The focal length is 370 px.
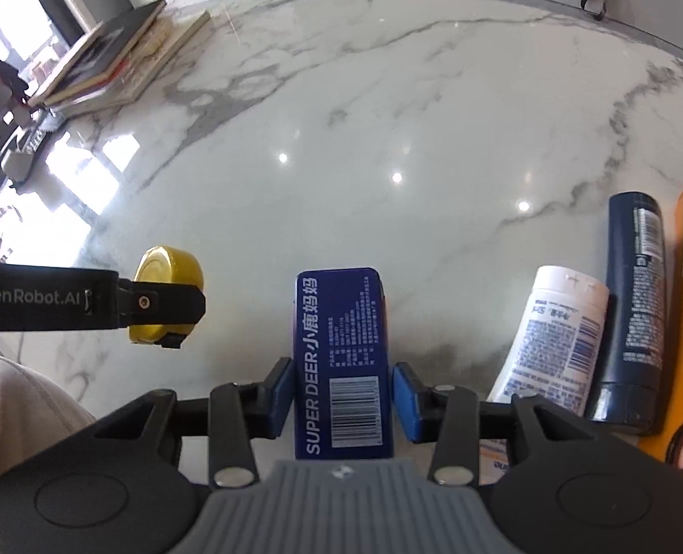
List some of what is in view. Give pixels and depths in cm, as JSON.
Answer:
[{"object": "bench", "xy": [401, 119], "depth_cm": 26.5}, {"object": "blue box", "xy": [341, 344], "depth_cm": 14.4}, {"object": "books", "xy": [112, 63], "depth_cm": 35.4}, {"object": "tape measure", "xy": [166, 269], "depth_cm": 17.1}, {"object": "white tube", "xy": [556, 338], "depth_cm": 15.2}, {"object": "dark bottle", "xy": [633, 304], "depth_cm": 14.7}]

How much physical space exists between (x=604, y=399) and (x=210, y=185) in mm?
293

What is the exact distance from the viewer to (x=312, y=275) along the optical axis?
15.2 centimetres

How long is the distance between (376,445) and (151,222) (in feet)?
0.80

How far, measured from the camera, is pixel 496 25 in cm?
31.1

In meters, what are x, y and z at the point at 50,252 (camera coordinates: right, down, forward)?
(-0.291, -0.025, 0.292)

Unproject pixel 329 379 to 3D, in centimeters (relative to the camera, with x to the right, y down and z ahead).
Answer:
(-0.5, 3.8, 13.7)

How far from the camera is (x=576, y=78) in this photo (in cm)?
25.9

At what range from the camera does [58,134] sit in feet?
1.34

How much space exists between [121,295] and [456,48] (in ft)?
1.13

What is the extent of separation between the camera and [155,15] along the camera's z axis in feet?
1.35

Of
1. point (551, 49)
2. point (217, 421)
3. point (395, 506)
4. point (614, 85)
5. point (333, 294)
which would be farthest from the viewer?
point (551, 49)

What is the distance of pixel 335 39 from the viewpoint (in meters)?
0.34

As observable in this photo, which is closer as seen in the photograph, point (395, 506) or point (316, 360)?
point (395, 506)

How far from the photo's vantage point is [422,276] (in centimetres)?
20.7

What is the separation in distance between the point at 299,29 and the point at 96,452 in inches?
17.55

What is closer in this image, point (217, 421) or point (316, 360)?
point (217, 421)

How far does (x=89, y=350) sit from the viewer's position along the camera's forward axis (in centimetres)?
23.1
